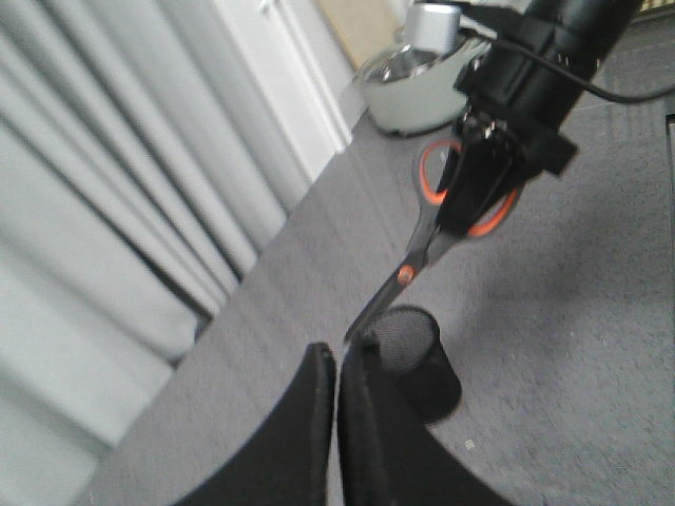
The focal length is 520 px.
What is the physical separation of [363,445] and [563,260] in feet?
2.05

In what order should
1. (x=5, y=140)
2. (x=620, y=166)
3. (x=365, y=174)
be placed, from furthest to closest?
(x=365, y=174) → (x=620, y=166) → (x=5, y=140)

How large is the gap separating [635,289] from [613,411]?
0.15 m

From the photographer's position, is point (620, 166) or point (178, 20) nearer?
point (620, 166)

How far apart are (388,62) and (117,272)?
0.67 meters

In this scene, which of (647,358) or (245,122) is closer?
(647,358)

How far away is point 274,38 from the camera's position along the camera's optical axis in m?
0.98

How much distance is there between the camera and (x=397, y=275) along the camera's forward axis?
36.8cm

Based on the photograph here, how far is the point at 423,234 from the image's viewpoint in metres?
0.36

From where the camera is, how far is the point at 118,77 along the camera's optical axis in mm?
727

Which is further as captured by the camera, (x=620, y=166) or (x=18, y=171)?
(x=620, y=166)

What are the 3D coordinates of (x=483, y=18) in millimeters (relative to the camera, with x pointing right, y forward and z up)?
(80, 289, 118)

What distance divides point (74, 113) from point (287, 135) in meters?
0.43

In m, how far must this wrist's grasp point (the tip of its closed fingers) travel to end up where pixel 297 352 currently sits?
0.60

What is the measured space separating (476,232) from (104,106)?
1.867 feet

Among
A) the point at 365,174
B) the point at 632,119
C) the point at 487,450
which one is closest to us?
the point at 487,450

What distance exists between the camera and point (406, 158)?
3.306 feet

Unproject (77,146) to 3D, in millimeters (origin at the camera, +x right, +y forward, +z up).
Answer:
(-336, 676, 111)

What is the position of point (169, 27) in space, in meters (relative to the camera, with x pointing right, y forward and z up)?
(-0.263, 0.815, 0.318)

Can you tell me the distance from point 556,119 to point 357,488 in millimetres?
275

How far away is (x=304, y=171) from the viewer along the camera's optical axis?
1.08 m

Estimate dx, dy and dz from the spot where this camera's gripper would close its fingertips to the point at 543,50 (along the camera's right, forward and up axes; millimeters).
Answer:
(115, 177, 135)

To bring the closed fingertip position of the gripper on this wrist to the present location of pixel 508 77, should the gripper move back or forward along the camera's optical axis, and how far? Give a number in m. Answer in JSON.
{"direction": "forward", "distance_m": 0.189}

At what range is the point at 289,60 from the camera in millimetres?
1021

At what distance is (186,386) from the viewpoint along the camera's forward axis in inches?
28.83

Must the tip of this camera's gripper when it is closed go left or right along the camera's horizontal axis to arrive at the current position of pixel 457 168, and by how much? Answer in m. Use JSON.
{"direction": "right", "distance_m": 0.078}

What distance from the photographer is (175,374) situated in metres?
0.76
